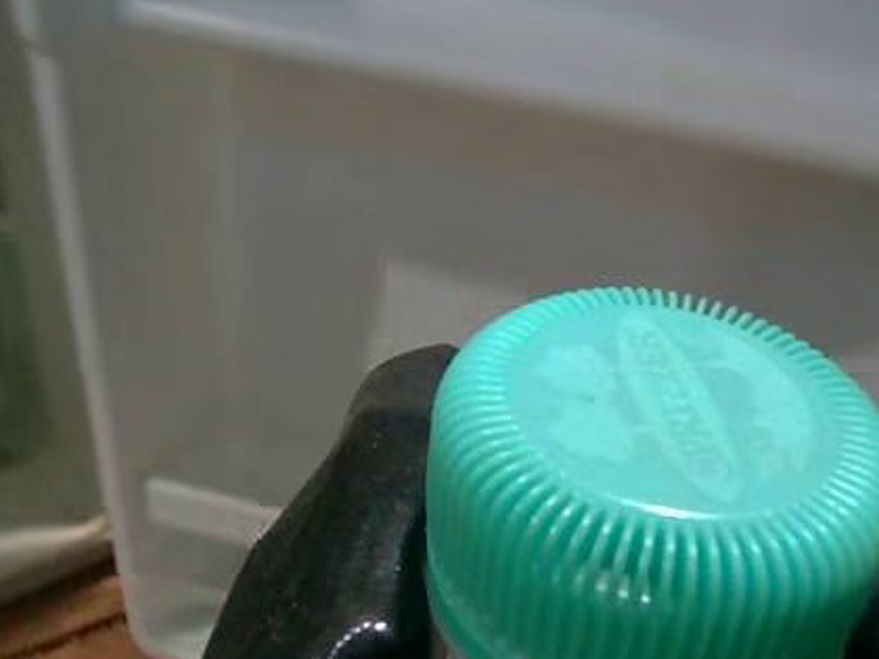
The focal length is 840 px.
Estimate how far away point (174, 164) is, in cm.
31.4
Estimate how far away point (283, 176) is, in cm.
34.7
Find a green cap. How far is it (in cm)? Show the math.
Pixel: (664, 486)
Opposite edges: (435, 424), (861, 614)
Size in the image = √((861 - 435)² + (614 - 424)²) = 466 px
Physical size ≈ 3.3 cm
Depth = focal length · physical size / size in the image = 840 · 3.3 / 466 = 5.9 cm
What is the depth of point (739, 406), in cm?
6.4
